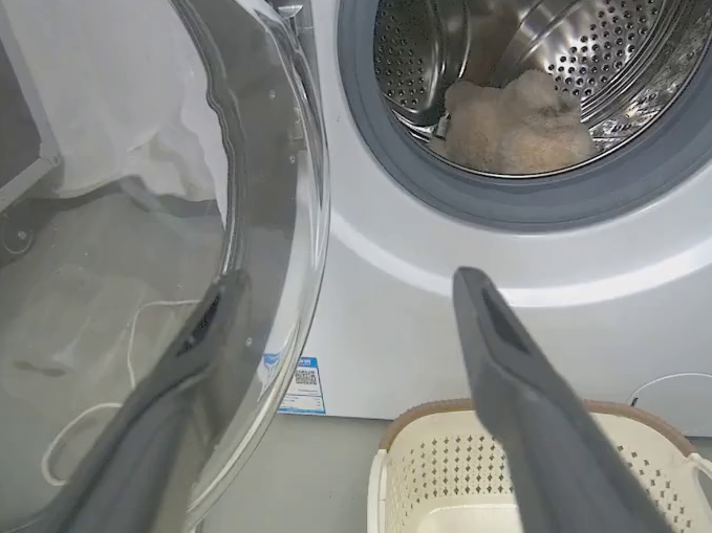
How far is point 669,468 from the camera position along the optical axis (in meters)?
0.488

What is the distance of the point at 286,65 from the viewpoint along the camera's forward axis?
221 millimetres

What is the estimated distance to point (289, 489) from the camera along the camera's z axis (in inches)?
24.99

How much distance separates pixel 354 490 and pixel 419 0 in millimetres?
665

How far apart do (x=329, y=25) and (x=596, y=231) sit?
30.5 centimetres

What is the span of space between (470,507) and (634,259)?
1.098 feet

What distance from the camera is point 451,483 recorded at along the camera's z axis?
0.588m

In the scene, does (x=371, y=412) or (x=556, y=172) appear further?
(x=371, y=412)

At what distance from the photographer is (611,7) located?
0.666 metres

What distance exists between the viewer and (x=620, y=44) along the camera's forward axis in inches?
26.05

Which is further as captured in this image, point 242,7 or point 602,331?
point 602,331

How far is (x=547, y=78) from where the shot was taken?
565 mm

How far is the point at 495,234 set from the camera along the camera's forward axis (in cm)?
49.8

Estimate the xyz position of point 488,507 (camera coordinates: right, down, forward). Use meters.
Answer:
(0.152, 0.279, 0.593)

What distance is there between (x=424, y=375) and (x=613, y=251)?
0.250 meters

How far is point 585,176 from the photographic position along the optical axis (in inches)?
19.50

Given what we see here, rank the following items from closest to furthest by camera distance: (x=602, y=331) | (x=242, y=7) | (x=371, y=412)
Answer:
(x=242, y=7) < (x=602, y=331) < (x=371, y=412)

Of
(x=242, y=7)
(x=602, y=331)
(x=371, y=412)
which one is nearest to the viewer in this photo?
(x=242, y=7)

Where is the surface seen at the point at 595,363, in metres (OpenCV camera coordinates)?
(0.262, 0.107, 0.559)

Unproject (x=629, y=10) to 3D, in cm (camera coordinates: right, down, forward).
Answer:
(36.0, -33.6, 65.0)

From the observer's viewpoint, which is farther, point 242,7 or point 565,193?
point 565,193

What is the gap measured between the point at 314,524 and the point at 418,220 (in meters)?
0.375

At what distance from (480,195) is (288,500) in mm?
426
